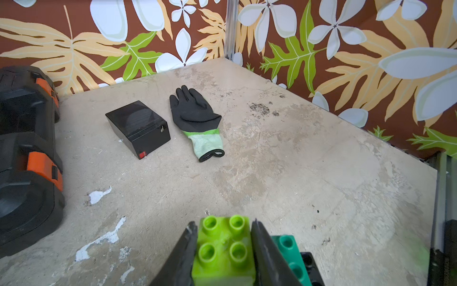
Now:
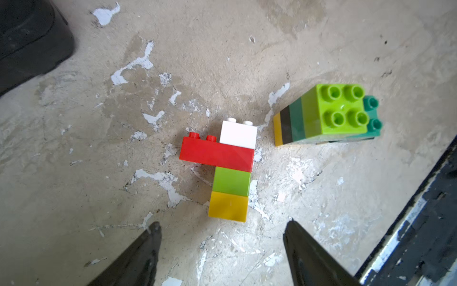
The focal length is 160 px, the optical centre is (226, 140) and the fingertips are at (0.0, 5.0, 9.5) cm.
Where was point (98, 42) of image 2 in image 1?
[81, 218]
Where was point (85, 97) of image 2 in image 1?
[41, 276]
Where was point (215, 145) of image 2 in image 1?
out of view
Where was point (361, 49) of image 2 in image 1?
[298, 218]
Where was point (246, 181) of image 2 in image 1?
out of view
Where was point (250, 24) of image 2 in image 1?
[206, 199]
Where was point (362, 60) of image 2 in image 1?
[301, 229]
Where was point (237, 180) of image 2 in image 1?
out of view
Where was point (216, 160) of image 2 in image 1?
out of view
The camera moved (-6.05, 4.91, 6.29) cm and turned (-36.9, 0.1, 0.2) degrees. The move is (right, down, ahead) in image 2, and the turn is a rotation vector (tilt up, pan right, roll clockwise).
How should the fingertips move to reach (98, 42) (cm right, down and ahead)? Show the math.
In image 1: (81, 218)
Lens distortion: small, but non-square pixels can throw off triangulation
Depth by eye ~ 17.5 cm
Right of the camera ~ -14.1 cm
Down from the camera ~ -10.0 cm
From the fingertips = (right, down, depth) - fingertips = (-14.1, -10.0, 17.5) - (0.0, 5.0, 9.5) = (-14.1, -15.0, 8.0) cm
Would the fingertips close on that exact spot? no
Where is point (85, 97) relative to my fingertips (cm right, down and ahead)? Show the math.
In image 1: (41, 276)
Lens distortion: small, but non-square pixels can throw off triangulation
Depth by eye ~ 16.6 cm
Right of the camera ~ -14.7 cm
Down from the camera ~ -4.2 cm
From the fingertips = (right, down, depth) - fingertips = (-14.7, -4.2, 16.6) - (0.0, 5.0, 9.5) = (-14.7, -9.2, 7.1) cm
Would the fingertips close on that exact spot? no
